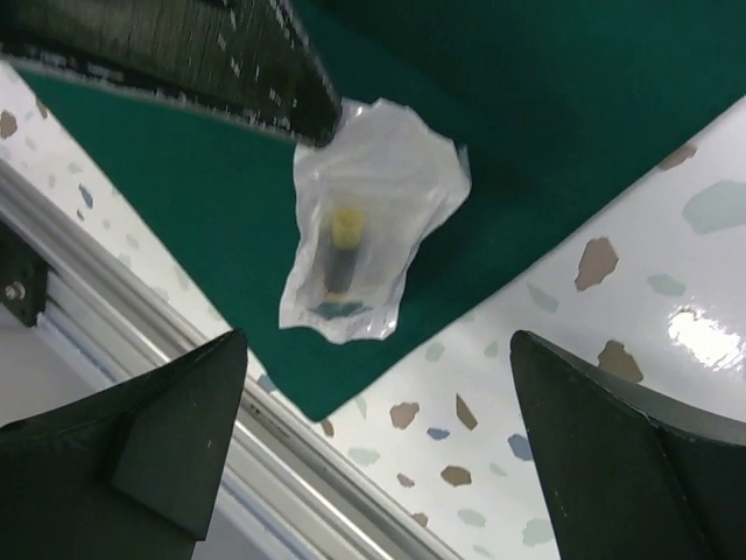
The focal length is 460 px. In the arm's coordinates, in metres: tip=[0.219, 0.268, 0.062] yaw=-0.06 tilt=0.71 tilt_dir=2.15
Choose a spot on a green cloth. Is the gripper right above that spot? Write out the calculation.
Green cloth: pixel (568, 96)
Where the gripper would land: (435, 294)
Error right in the picture: about 0.045 m
Error up in the picture: about 0.076 m
Picture right, in the arm's axes = (cos(yaw), sin(yaw)) = (cos(-0.06), sin(-0.06)) = (0.998, -0.060)
Picture up, in the arm's axes = (-sin(yaw), cos(yaw)) = (0.060, 0.998)
Move = error right * picture right + error up * picture up = 0.045 * (0.998, -0.060) + 0.076 * (0.060, 0.998) = (0.049, 0.073) m
Goal = tip + move = (0.219, 0.268) + (0.049, 0.073) = (0.268, 0.341) m
Distance to move = sqrt(0.049^2 + 0.073^2) = 0.088 m
Lined up (within 0.02 m)? 0.088 >= 0.02, so no
